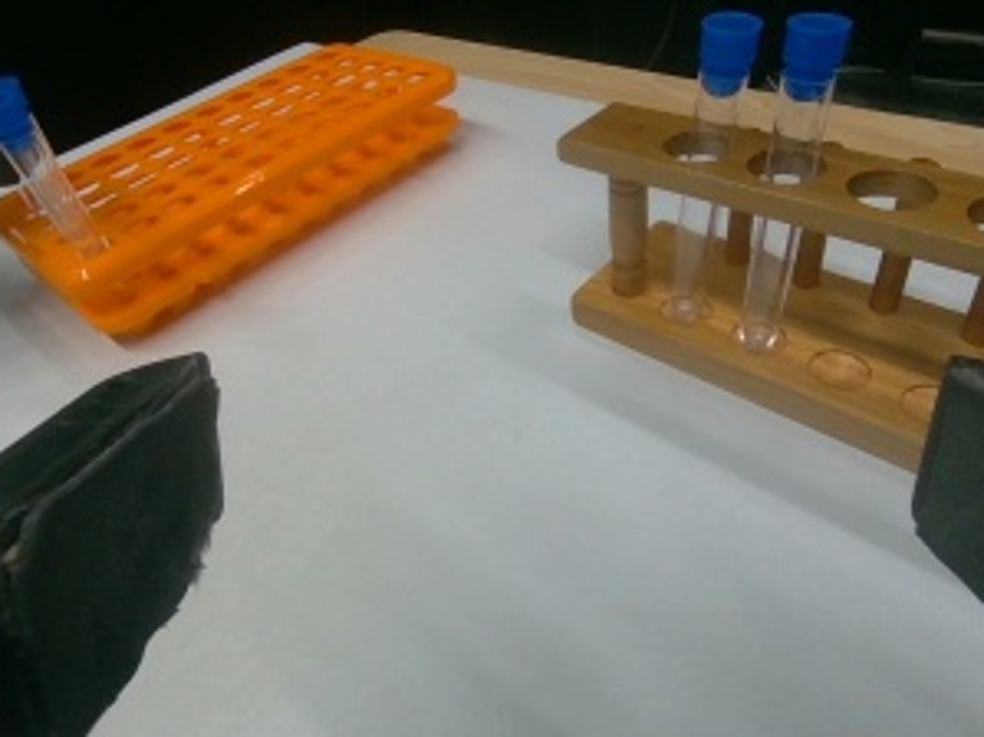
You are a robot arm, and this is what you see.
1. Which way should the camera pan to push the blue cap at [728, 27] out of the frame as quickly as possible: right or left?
left
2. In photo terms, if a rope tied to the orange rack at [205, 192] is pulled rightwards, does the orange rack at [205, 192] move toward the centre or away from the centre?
toward the centre
